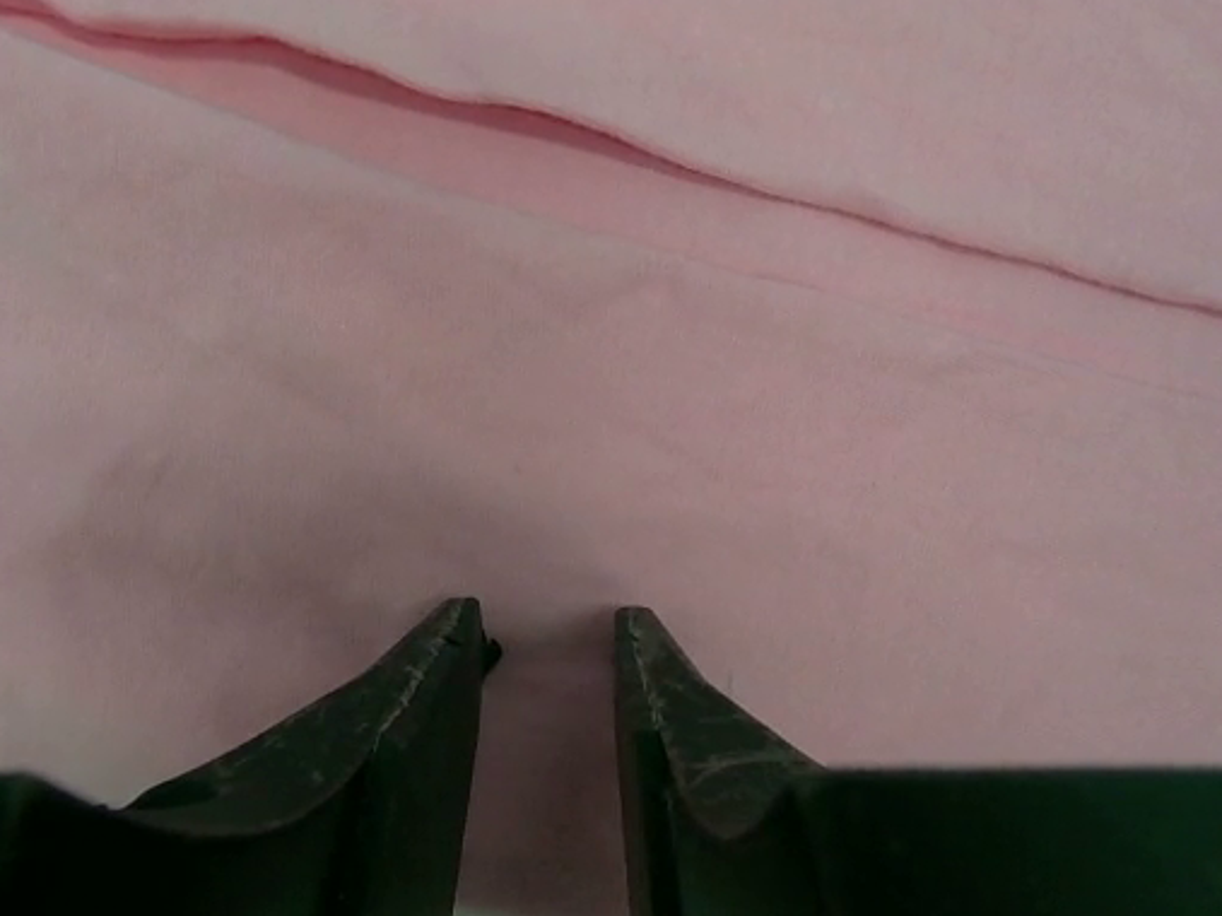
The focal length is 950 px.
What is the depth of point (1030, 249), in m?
0.159
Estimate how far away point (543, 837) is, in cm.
14.8
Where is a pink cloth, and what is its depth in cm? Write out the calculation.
Position in the image: (201, 391)
Opposite edges: (477, 899), (645, 163)
Size in the image = √((645 − 477)² + (899 − 163)²) = 755 px
Actual size ≈ 12.1 cm
Depth = focal length × actual size ÷ size in the image = 950 × 12.1 ÷ 755 = 15.2 cm
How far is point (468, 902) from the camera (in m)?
0.146
